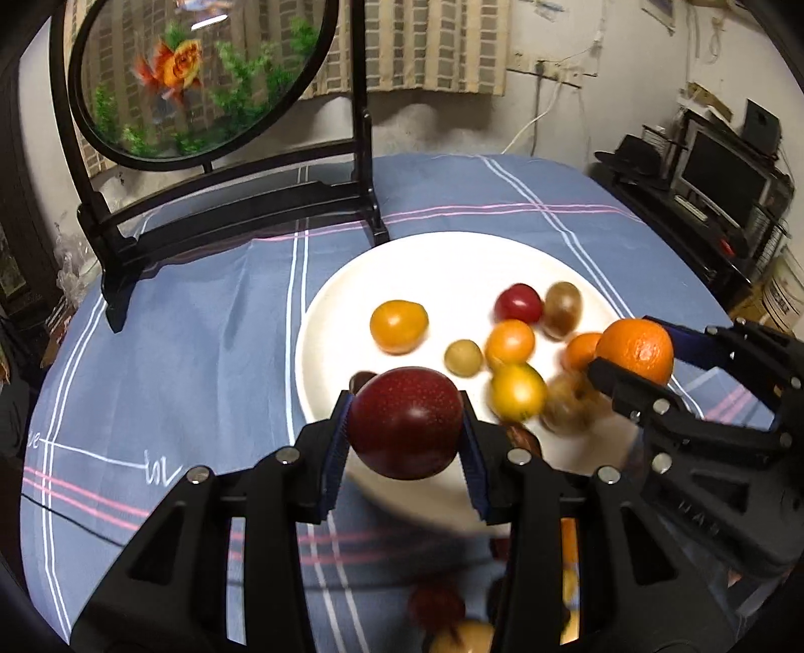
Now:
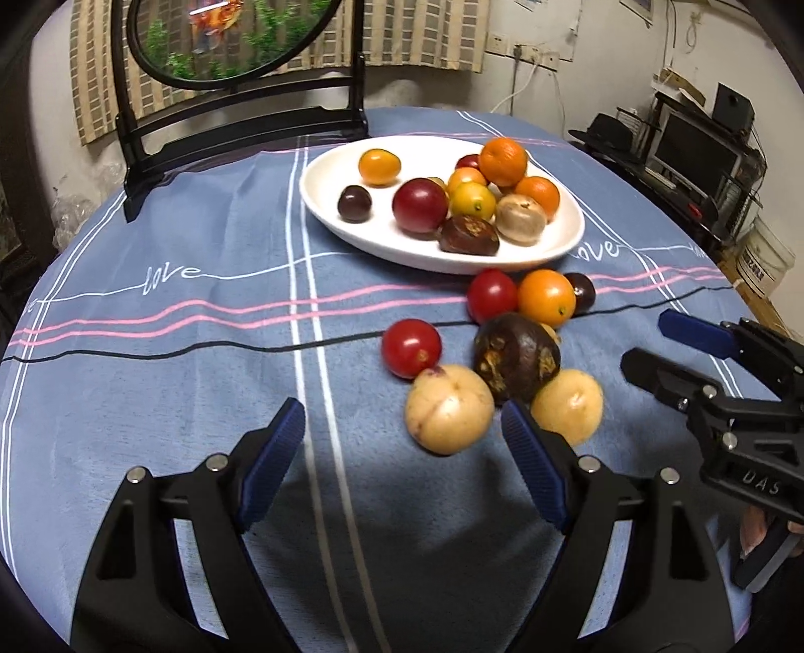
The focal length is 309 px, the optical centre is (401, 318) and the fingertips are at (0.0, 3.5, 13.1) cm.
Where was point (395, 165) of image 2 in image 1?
[420, 324]
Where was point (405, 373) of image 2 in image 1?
[428, 627]
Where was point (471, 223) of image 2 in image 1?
[513, 449]
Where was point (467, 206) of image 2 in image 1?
[511, 409]
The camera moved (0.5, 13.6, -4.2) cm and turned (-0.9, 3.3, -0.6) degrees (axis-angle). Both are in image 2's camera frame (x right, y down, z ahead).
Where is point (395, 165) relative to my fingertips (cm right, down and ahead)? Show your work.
Match in image 1: (420, 324)
Lens distortion: too large to triangulate
Depth ≈ 26.4 cm
Right of the camera ≈ -0.5 cm
Down from the camera ≈ -14.3 cm
Offset = (right, down, depth) - fingertips = (-0.5, -14.3, 26.4) - (0.0, 3.5, 13.1) = (-0.5, -17.8, 13.3) cm
Is that point where the fingertips would close? no
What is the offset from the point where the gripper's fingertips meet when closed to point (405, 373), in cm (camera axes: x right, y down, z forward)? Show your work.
Match in image 1: (428, 627)
Lens distortion: too large to triangulate
Depth ≈ 14.3 cm
Right of the camera = (x - centre x) * depth / focal length = (405 - 401) * 14.3 / 309 = 0.2 cm
Down from the camera = (y - centre y) * depth / focal length = (373 - 318) * 14.3 / 309 = 2.5 cm
Offset = (right, down, depth) - fingertips = (0.2, 2.5, 14.3) - (0.0, 3.5, 13.1) = (0.2, -1.0, 1.2) cm
Is that point where the fingertips would close? maybe
